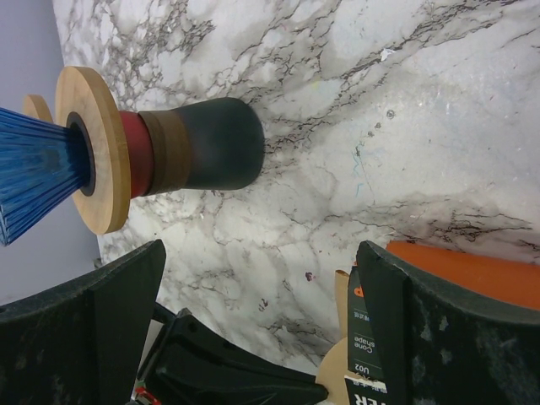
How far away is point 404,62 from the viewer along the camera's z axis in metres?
0.203

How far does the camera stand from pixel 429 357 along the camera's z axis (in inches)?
3.18

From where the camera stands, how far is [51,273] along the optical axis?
30.46 inches

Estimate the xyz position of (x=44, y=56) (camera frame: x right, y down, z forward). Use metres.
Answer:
(-0.506, -0.328, 0.723)

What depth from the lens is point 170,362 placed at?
22.8 cm

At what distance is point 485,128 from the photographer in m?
0.179

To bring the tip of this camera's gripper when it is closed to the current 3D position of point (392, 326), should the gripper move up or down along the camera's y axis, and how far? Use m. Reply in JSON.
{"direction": "down", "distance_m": 0.019}

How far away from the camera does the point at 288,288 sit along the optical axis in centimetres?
32.2

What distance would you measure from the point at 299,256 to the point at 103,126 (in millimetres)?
189

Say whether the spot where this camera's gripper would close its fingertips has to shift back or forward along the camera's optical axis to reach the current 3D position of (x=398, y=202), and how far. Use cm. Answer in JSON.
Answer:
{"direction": "forward", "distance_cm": 7.4}

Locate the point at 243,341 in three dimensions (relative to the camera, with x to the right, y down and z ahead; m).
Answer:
(-0.035, 0.165, 0.400)

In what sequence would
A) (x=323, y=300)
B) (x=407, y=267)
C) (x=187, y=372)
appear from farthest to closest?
(x=323, y=300), (x=187, y=372), (x=407, y=267)

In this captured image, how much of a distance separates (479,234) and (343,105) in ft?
0.402

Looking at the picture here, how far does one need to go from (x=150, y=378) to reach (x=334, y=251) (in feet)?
0.535

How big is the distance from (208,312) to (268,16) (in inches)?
14.18

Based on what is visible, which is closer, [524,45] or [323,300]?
[524,45]

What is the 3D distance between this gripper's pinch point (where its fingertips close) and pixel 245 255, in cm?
21.7

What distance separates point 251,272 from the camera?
0.361m

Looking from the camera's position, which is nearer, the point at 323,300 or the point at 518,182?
the point at 518,182

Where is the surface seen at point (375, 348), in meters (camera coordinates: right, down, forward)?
(0.060, 0.084, 0.192)

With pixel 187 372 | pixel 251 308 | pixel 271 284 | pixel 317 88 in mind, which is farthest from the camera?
pixel 251 308

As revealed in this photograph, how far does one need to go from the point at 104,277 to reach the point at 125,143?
12.4cm

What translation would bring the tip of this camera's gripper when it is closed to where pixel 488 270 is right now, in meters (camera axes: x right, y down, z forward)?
(0.117, 0.014, 0.019)

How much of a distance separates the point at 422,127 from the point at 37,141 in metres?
0.236

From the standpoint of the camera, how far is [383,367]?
11.5cm

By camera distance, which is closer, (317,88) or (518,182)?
(518,182)

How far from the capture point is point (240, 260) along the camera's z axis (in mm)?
371
